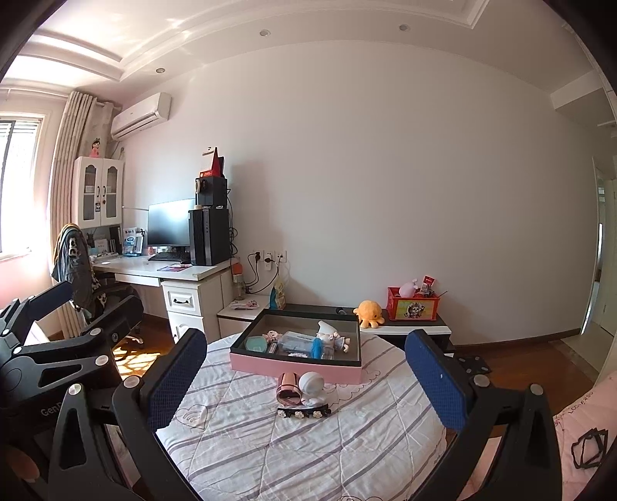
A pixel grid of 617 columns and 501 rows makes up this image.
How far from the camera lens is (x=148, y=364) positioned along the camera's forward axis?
4.682 ft

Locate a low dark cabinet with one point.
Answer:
(405, 328)

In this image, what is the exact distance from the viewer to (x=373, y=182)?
1.518m

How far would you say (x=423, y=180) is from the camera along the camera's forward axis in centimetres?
144.8

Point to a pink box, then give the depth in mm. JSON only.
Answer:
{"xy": [297, 369], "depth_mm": 456}

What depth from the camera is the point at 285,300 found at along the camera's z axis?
1.769 metres

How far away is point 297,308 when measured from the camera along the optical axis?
168.3 cm

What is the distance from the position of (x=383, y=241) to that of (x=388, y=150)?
0.652 m

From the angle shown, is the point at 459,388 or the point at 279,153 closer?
the point at 459,388

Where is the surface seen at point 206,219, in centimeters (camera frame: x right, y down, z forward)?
(-61.9, -28.3, 140.4)

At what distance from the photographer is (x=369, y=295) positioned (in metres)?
1.656

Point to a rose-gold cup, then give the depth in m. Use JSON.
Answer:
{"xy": [289, 387], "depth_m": 0.384}

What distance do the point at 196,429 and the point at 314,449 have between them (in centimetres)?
19.6

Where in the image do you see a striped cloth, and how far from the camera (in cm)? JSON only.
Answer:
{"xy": [269, 442], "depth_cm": 29.1}

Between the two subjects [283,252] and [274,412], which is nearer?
[274,412]

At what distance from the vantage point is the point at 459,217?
1441 millimetres

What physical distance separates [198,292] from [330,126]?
4.634ft

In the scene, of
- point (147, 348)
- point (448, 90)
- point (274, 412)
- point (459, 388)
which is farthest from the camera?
point (147, 348)

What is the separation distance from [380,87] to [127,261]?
98.73 inches

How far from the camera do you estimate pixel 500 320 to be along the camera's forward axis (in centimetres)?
148.2

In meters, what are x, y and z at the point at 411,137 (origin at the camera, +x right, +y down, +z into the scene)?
(0.771, -0.912, 1.404)
